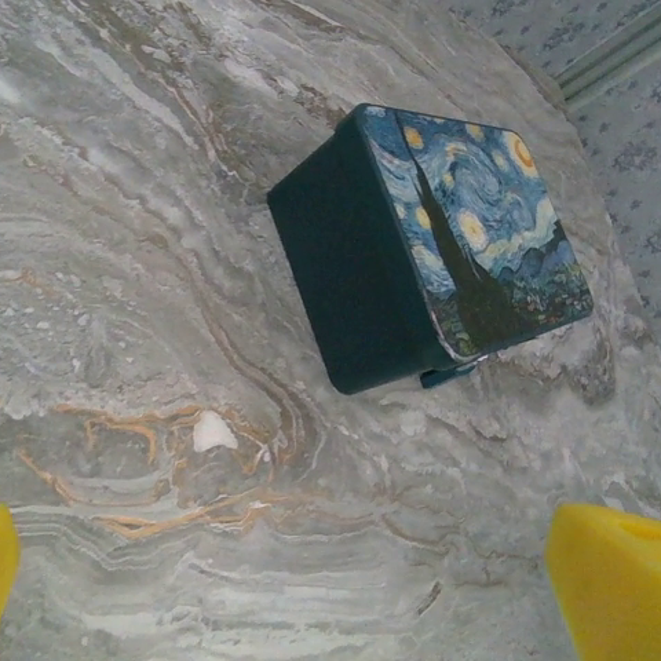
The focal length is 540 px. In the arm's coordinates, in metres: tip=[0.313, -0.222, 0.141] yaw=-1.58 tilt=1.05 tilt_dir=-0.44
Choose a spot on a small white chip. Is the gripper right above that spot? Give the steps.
Small white chip: at (214, 434)
Where the gripper would land: (64, 563)
Gap right in the image ~ 0.055 m
Gap up in the image ~ 0.055 m
Image right, in the arm's axes = (cos(yaw), sin(yaw)) = (cos(-1.58), sin(-1.58)) = (-0.009, -1.000)
Image up, in the arm's axes = (-sin(yaw), cos(yaw)) = (1.000, -0.009)
Move = gap right * image right + gap up * image up = 0.055 * (-0.009, -1.000) + 0.055 * (1.000, -0.009) = (0.055, -0.055) m
Goal = tip + move = (0.313, -0.222) + (0.055, -0.055) = (0.368, -0.277) m
Length of the move = sqrt(0.055**2 + (-0.055)**2) = 0.078 m
Lined up (within 0.02 m)? 0.078 >= 0.02, so no
